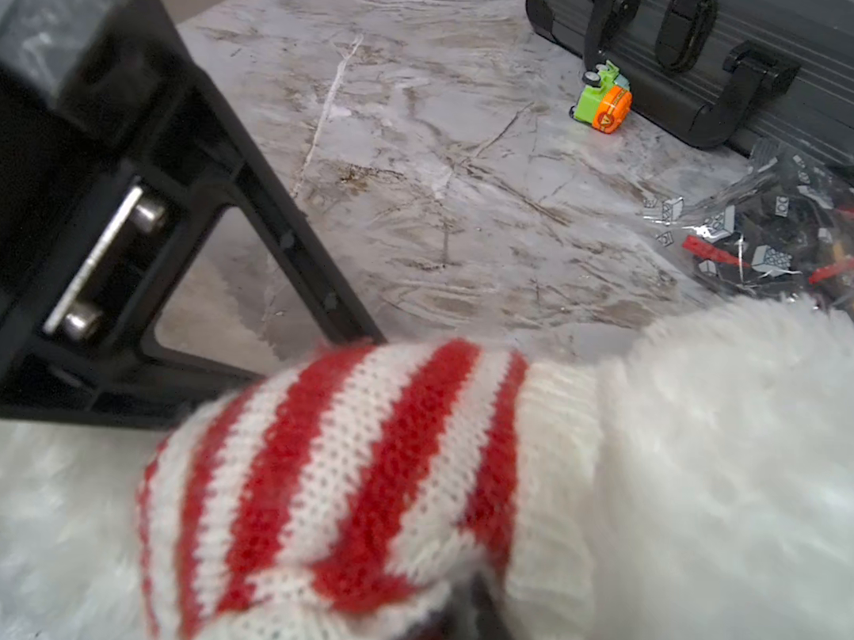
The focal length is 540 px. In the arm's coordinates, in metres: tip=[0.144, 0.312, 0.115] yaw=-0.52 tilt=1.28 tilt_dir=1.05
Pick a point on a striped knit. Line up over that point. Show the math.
Striped knit: pixel (335, 493)
Spot straight below the gripper: (372, 590)
Error right in the picture: about -0.004 m
Error up in the picture: about 0.001 m
Picture right, in the arm's axes = (cos(yaw), sin(yaw)) = (cos(-0.52), sin(-0.52)) = (0.868, -0.497)
Picture up, in the arm's axes = (-sin(yaw), cos(yaw)) = (0.497, 0.868)
Move = error right * picture right + error up * picture up = -0.004 * (0.868, -0.497) + 0.001 * (0.497, 0.868) = (-0.003, 0.003) m
Goal = tip + move = (0.144, 0.312) + (-0.003, 0.003) = (0.141, 0.315) m
Length of the move = sqrt((-0.003)^2 + 0.003^2) = 0.004 m
Lined up before moving (within 0.02 m)? 0.004 < 0.02, so yes
